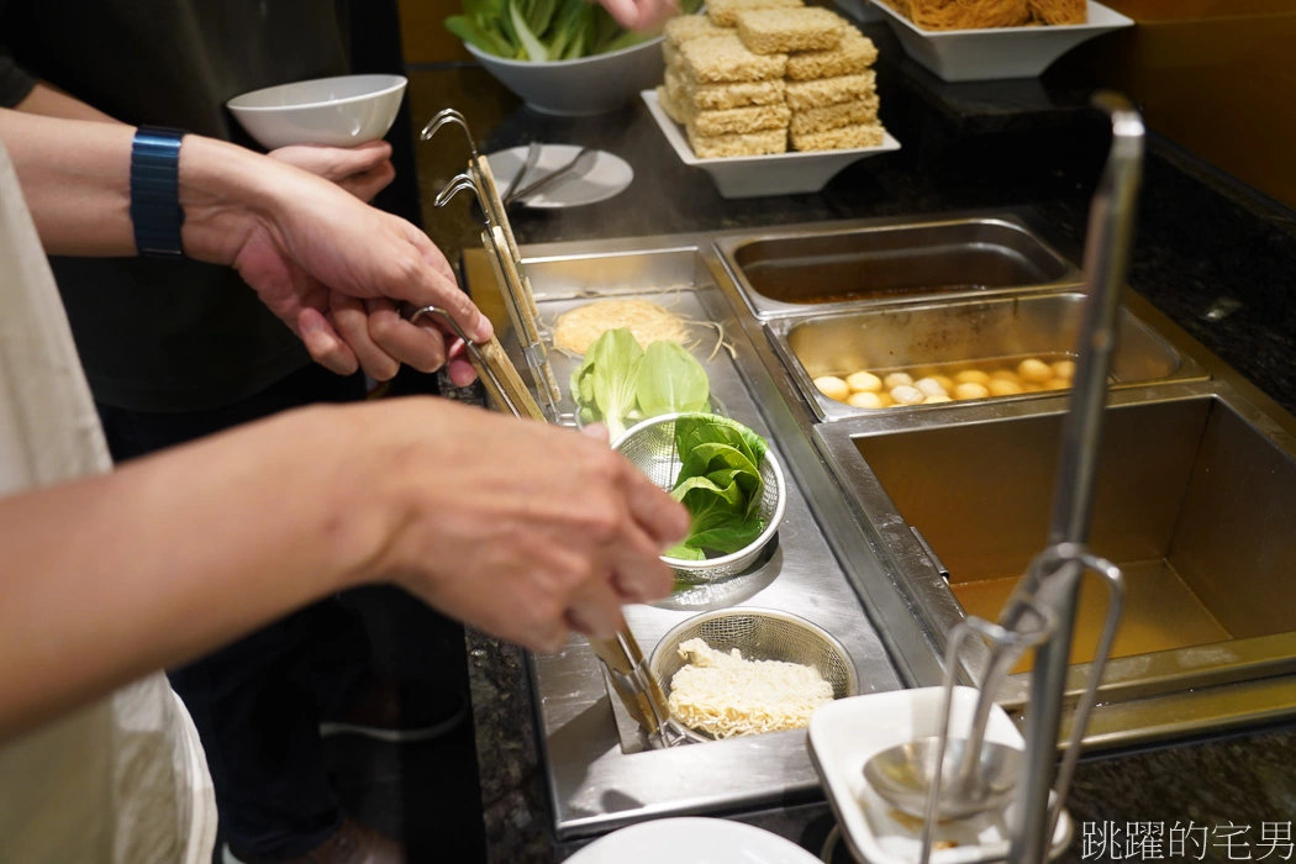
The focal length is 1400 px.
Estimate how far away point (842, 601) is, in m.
0.891
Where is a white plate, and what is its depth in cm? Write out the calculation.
Pixel: (765, 167)
Edge pixels: (667, 138), (897, 149)
Size in the image = √((897 − 667)² + (149 − 138)²) = 230 px
True size ≈ 22.0 cm
Distance = focal length × true size ÷ size in the image = 1400 × 22.0 ÷ 230 = 133.9 cm
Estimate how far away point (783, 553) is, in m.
0.932
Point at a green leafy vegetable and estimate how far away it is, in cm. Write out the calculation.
Pixel: (718, 485)
Edge pixels: (715, 415), (718, 552)
Size in the image = √((718 − 715)² + (552 − 415)²) = 137 px
True size ≈ 9.0 cm
Distance = focal length × true size ÷ size in the image = 1400 × 9.0 ÷ 137 = 92.0 cm
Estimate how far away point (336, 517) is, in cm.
52.4
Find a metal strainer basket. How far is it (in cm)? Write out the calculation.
Pixel: (759, 646)
Edge pixels: (662, 637), (848, 656)
Size in the image = √((848 − 662)² + (656 − 637)²) = 187 px
True size ≈ 11.7 cm
Distance = focal length × true size ÷ size in the image = 1400 × 11.7 ÷ 187 = 87.6 cm
